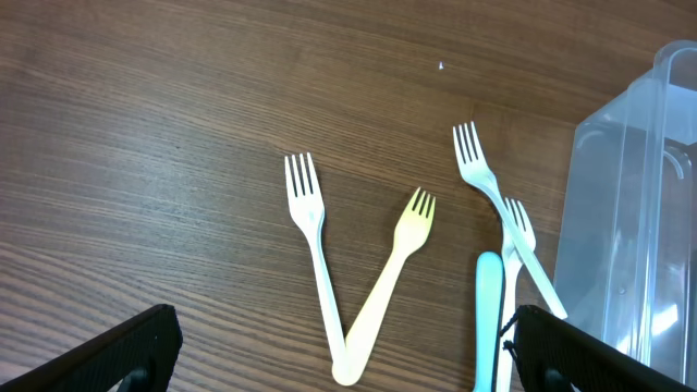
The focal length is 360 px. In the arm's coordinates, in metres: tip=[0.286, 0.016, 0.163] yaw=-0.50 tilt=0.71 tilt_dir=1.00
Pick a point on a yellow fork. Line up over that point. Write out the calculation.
Yellow fork: pixel (397, 256)
Where the gripper would land: (331, 301)
Gap right in the picture ≈ 0.051 m
Gap up in the picture ≈ 0.035 m
Picture right, in the arm's axes = (cos(yaw), sin(yaw)) = (cos(-0.50), sin(-0.50)) = (0.878, -0.479)
Picture up, in the arm's axes = (-sin(yaw), cos(yaw)) = (0.479, 0.878)
Move = gap right × picture right + gap up × picture up = 0.051 × (0.878, -0.479) + 0.035 × (0.479, 0.878) = (0.062, 0.006) m
Target = tip + move = (0.286, 0.016) + (0.062, 0.006) = (0.348, 0.022) m
Length of the move = √(0.062² + 0.006²) = 0.062 m
Lined up before moving (within 0.02 m)? 0.062 ≥ 0.02, so no
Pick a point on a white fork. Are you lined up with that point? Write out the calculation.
White fork: pixel (310, 230)
Where the gripper would land: (331, 301)
Gap right in the picture ≈ -0.016 m
Gap up in the picture ≈ 0.053 m
Picture right, in the arm's axes = (cos(yaw), sin(yaw)) = (cos(-0.50), sin(-0.50)) = (0.878, -0.479)
Picture up, in the arm's axes = (-sin(yaw), cos(yaw)) = (0.479, 0.878)
Move = gap right × picture right + gap up × picture up = -0.016 × (0.878, -0.479) + 0.053 × (0.479, 0.878) = (0.011, 0.054) m
Target = tip + move = (0.286, 0.016) + (0.011, 0.054) = (0.297, 0.070) m
Length of the move = √(0.011² + 0.054²) = 0.055 m
Lined up (within 0.02 m)? 0.055 ≥ 0.02, so no
